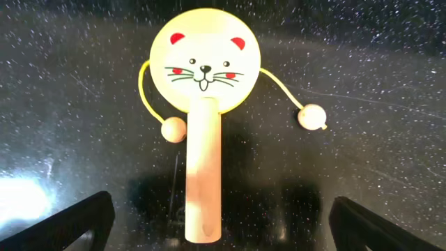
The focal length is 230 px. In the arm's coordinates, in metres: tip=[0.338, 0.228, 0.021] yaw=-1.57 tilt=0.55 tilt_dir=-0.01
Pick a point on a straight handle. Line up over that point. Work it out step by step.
Straight handle: pixel (203, 173)
Spot straight below the gripper: (222, 208)
Offset right in the picture: about -0.008 m
Offset up in the picture: about 0.015 m
Picture right, in the arm's axes = (cos(yaw), sin(yaw)) = (cos(-1.57), sin(-1.57)) = (0.001, -1.000)
Picture up, in the arm's axes = (-sin(yaw), cos(yaw)) = (1.000, 0.001)
Move = offset right * picture right + offset up * picture up = -0.008 * (0.001, -1.000) + 0.015 * (1.000, 0.001) = (0.015, 0.008) m
Goal = tip + move = (0.338, 0.228) + (0.015, 0.008) = (0.353, 0.236) m
Distance to move = sqrt(0.015^2 + 0.008^2) = 0.017 m
Already lined up (within 0.02 m)? 0.017 < 0.02, so yes
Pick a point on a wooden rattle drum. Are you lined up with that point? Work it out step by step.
Wooden rattle drum: pixel (205, 63)
Spot straight below the gripper: (222, 208)
Offset right in the picture: about -0.009 m
Offset up in the picture: about 0.063 m
Picture right, in the arm's axes = (cos(yaw), sin(yaw)) = (cos(-1.57), sin(-1.57)) = (0.001, -1.000)
Picture up, in the arm's axes = (-sin(yaw), cos(yaw)) = (1.000, 0.001)
Move = offset right * picture right + offset up * picture up = -0.009 * (0.001, -1.000) + 0.063 * (1.000, 0.001) = (0.063, 0.009) m
Goal = tip + move = (0.338, 0.228) + (0.063, 0.009) = (0.401, 0.237) m
Distance to move = sqrt(0.063^2 + 0.009^2) = 0.064 m
Lined up (within 0.02 m)? 0.064 >= 0.02, so no
